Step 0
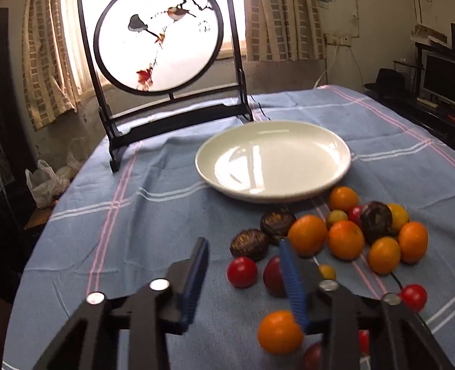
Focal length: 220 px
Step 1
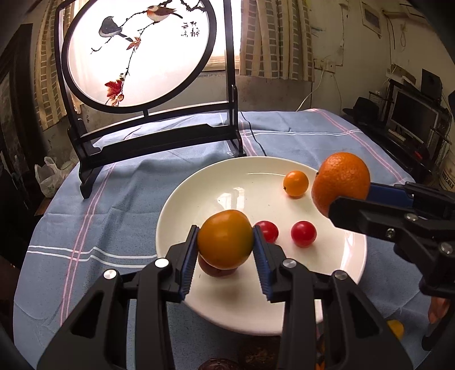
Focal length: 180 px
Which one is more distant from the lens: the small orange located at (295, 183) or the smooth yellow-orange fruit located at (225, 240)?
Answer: the small orange
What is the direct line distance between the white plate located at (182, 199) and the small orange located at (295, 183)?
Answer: 160 millimeters
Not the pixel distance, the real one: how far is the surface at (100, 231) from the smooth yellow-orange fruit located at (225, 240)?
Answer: 217 millimeters
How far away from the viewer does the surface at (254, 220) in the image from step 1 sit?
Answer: 225 millimeters
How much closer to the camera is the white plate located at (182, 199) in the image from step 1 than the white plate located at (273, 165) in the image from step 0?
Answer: 131 millimeters
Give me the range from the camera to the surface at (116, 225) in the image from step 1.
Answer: 224 millimeters
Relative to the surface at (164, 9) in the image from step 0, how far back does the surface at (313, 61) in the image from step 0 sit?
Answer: 717 millimeters
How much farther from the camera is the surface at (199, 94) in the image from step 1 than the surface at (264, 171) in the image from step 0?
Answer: 552 millimeters
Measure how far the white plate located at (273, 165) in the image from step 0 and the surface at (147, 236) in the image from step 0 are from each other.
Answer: 228 millimeters
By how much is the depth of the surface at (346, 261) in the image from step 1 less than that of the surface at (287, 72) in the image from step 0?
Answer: 964 millimeters
